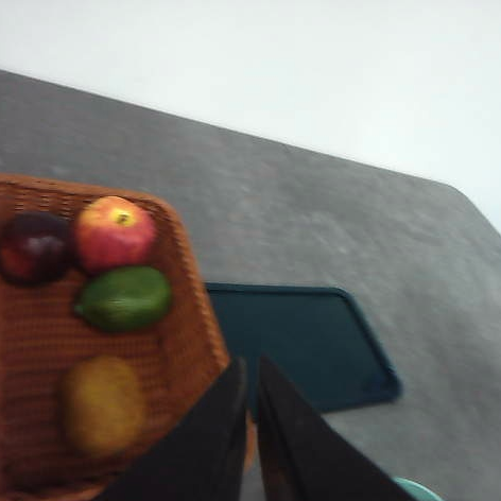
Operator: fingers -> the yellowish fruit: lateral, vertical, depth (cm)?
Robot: Looks like 10.2 cm to the left, 13.9 cm down and 16.6 cm forward.
